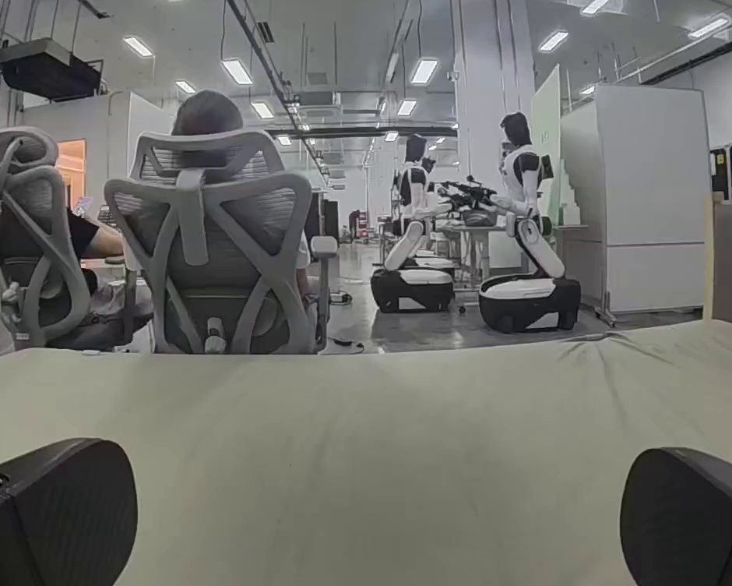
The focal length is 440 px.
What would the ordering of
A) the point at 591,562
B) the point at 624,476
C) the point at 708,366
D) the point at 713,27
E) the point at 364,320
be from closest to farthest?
the point at 591,562 → the point at 624,476 → the point at 708,366 → the point at 364,320 → the point at 713,27

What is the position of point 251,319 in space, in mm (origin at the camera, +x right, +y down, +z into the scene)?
(-298, 71, 1132)

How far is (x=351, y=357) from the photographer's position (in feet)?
3.389

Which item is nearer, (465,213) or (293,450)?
(293,450)

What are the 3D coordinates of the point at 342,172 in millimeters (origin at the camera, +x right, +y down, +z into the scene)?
(-428, -2117, 7615)

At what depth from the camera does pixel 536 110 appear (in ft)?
12.432

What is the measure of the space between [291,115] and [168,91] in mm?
2317

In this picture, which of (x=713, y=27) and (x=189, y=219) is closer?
(x=189, y=219)

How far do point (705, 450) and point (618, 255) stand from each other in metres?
2.827

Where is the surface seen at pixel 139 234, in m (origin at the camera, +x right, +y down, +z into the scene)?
(-0.571, -0.135, 1.017)

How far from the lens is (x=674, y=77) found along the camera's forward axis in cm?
624.5

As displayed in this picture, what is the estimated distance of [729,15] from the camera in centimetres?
504.5

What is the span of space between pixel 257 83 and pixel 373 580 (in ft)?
27.643

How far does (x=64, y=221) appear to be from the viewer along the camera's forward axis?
1.194 m

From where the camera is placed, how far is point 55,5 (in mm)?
4768

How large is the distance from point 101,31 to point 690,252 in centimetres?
851.7

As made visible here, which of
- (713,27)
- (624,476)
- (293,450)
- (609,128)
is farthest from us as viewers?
(713,27)

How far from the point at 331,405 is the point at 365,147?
7339mm

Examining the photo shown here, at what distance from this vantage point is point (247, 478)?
1.685ft

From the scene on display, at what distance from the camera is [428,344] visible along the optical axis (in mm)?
2773

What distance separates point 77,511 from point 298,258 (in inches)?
42.92

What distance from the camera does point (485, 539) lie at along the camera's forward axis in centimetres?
38.7

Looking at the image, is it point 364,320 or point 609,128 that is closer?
point 609,128
